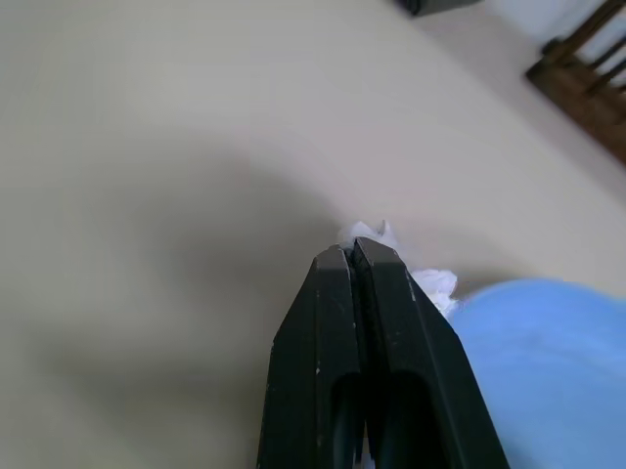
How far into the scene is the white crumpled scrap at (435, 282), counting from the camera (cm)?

about 11.9cm

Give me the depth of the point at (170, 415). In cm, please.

about 9.0cm

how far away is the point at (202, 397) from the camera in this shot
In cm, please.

about 9.4cm

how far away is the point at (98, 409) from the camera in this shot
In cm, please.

about 8.7cm

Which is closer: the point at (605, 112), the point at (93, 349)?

the point at (93, 349)

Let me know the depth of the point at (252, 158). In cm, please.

about 15.1cm

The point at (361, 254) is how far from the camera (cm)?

about 8.5cm

